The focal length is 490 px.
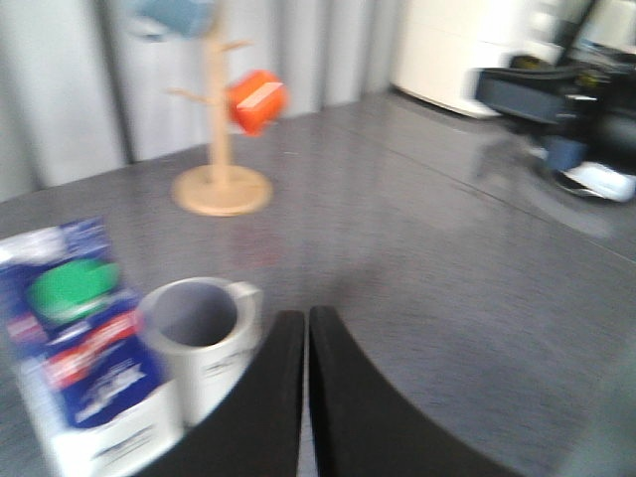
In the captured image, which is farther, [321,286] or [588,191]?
[588,191]

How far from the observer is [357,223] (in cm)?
65.8

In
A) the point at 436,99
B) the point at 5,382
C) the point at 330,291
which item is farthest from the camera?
the point at 436,99

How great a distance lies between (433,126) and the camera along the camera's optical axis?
95.7cm

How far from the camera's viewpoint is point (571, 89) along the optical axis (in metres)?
0.338

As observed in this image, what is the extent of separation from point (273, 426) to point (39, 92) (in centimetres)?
67.1

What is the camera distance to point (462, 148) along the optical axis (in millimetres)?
891

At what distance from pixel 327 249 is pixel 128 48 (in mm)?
385

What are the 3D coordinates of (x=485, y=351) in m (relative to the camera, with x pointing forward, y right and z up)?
(0.497, 0.169, -0.137)

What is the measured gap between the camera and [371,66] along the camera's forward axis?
41.28 inches

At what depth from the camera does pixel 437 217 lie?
27.00 inches

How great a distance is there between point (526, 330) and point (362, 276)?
18.5cm

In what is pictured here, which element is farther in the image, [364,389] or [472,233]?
[472,233]

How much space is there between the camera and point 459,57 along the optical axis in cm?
96.9

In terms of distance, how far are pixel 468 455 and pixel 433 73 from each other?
41.00 inches

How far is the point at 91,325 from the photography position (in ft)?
0.837

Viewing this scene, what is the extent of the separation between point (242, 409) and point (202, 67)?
737mm

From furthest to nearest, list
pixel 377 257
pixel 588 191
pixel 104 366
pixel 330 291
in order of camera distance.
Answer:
pixel 588 191, pixel 377 257, pixel 330 291, pixel 104 366

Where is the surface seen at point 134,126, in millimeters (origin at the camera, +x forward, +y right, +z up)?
(725, -273, 133)

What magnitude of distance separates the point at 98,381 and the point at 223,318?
0.145 m

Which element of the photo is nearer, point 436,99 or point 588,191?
point 588,191

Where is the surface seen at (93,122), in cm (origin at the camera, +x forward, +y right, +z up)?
(67.0, -30.7, 12.8)

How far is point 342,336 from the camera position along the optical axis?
0.096 meters
